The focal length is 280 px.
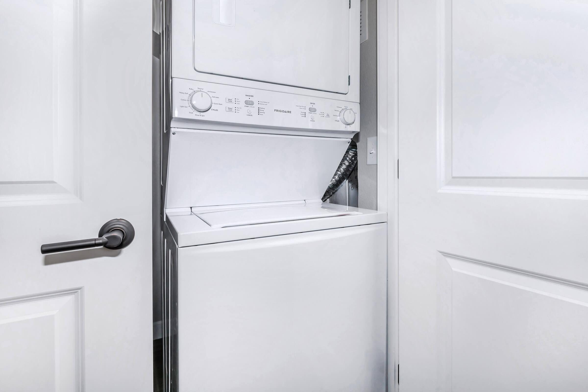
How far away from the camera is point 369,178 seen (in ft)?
4.35

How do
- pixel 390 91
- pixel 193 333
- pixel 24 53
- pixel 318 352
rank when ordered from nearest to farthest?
pixel 24 53, pixel 193 333, pixel 318 352, pixel 390 91

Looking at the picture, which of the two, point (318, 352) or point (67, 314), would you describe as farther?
point (318, 352)

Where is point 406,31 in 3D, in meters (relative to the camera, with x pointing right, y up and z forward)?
(0.45, 0.65, 1.12)

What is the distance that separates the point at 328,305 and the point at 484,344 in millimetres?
514

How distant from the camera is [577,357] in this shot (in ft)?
2.42

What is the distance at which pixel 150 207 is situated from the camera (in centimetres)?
71

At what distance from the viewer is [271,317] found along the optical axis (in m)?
0.91

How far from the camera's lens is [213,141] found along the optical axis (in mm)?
1036

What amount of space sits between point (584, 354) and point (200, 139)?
1.27 meters

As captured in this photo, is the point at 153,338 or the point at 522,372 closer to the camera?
the point at 522,372

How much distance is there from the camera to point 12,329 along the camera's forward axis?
0.57 m

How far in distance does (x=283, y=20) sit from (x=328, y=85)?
29 cm

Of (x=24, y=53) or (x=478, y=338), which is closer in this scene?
(x=24, y=53)

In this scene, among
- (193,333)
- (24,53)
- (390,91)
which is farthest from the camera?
(390,91)

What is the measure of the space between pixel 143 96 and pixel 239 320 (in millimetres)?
679

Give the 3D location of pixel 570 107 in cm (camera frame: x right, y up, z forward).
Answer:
(71, 23, 73)

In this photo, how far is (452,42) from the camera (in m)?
0.98

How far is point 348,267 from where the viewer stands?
1062mm

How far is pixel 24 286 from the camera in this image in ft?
1.88

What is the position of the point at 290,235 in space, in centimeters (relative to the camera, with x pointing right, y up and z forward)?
(-1, -13, 94)

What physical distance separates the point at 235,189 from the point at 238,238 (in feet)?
1.21

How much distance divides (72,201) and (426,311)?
3.87 feet
